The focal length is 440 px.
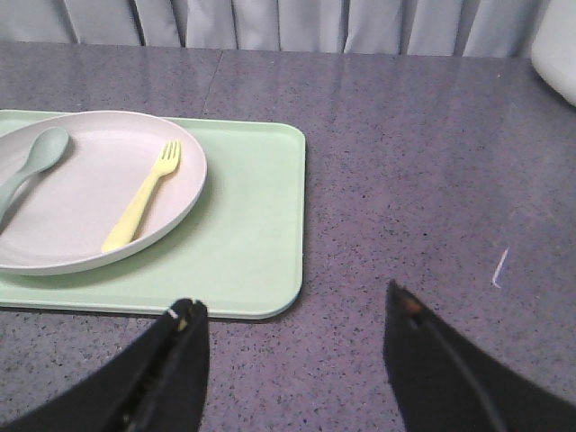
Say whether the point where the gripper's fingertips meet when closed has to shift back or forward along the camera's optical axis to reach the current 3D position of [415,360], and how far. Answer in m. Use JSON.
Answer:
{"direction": "back", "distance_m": 0.025}

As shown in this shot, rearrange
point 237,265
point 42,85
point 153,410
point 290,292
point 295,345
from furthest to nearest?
point 42,85 > point 237,265 > point 290,292 > point 295,345 > point 153,410

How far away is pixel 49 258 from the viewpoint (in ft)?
1.160

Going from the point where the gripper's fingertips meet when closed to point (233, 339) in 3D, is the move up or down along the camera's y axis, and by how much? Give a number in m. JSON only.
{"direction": "down", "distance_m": 0.061}

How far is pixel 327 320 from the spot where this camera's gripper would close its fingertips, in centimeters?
21.3

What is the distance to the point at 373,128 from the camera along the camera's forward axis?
1.716 ft

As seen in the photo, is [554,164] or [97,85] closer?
[554,164]

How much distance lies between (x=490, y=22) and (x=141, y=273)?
60.8 centimetres

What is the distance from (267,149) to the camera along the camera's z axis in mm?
480

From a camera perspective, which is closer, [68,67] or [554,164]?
[554,164]

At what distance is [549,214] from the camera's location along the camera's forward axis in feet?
1.353

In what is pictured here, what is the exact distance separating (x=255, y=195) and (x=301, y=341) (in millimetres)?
158

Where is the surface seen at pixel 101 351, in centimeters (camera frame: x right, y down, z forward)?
(-12.4, 9.8, 30.0)

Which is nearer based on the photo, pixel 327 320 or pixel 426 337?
pixel 426 337

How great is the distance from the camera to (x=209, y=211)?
40.3 centimetres

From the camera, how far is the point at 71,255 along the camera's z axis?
358 millimetres

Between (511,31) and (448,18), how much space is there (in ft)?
0.328

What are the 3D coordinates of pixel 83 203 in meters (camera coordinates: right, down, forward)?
(-0.183, -0.002, 0.405)

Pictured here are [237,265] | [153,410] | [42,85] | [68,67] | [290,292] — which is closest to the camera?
[153,410]

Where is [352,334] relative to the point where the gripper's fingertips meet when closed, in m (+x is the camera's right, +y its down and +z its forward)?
(0.044, 0.059, 0.197)

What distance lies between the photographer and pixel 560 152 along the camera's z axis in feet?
1.611

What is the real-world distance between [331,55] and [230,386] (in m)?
0.536

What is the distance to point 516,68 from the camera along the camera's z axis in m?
0.654

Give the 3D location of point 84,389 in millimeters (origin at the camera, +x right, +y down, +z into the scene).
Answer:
(-33, 30, 73)

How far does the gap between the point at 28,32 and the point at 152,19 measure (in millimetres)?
202

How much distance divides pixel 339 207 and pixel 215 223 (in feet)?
0.380

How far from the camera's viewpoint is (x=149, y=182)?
0.416 m
